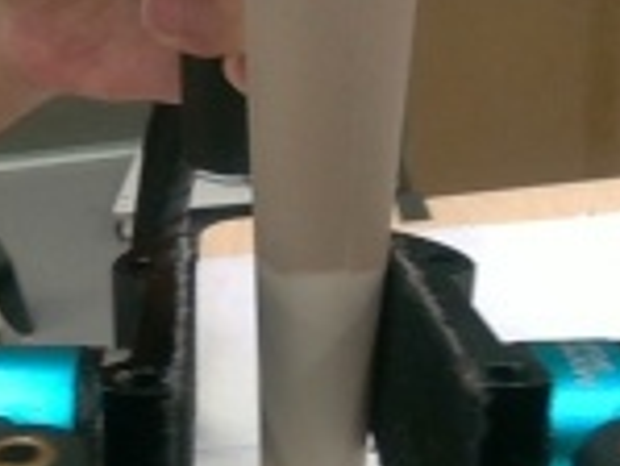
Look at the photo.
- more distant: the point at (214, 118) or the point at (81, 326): the point at (81, 326)
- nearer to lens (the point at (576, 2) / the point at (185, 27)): the point at (185, 27)
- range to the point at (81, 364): 8 centimetres
